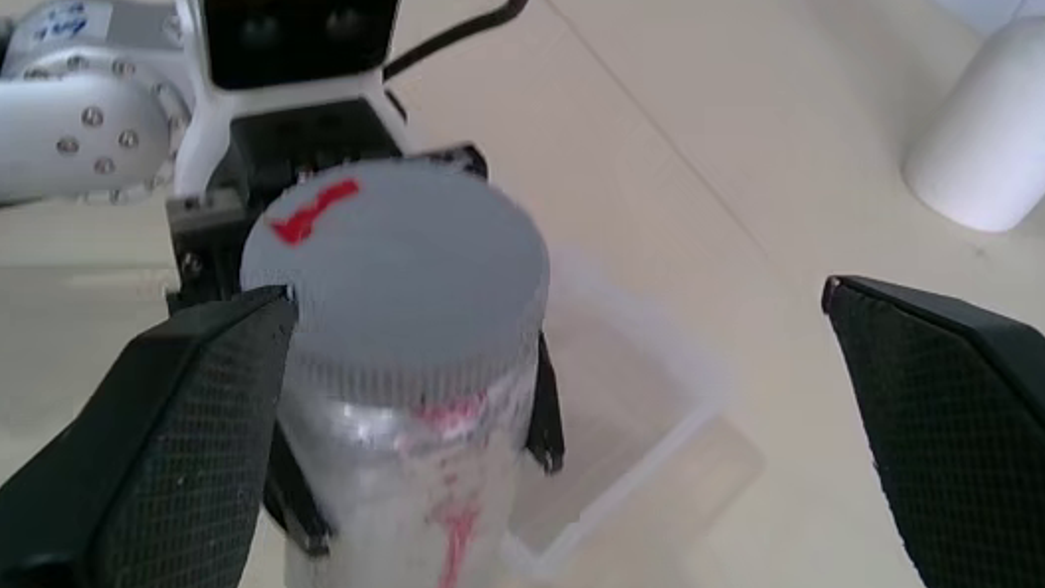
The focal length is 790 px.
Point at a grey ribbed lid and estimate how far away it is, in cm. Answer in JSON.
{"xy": [418, 272], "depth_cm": 12.5}
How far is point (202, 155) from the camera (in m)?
0.20
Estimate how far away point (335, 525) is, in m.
0.14
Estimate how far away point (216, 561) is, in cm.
7.6
